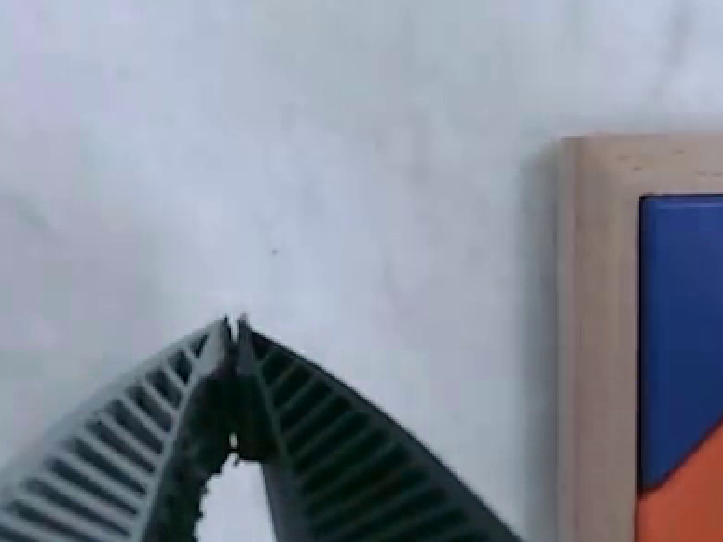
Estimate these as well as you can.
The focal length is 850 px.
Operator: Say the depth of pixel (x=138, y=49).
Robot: about 12.9 centimeters
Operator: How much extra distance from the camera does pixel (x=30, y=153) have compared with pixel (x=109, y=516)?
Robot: about 3.5 centimeters
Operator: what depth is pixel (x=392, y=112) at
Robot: about 13.6 centimeters
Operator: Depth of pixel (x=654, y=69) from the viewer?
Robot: about 14.1 centimeters
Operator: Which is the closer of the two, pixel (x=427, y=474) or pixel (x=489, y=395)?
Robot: pixel (x=427, y=474)
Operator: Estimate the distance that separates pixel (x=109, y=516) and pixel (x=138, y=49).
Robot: about 7.1 centimeters
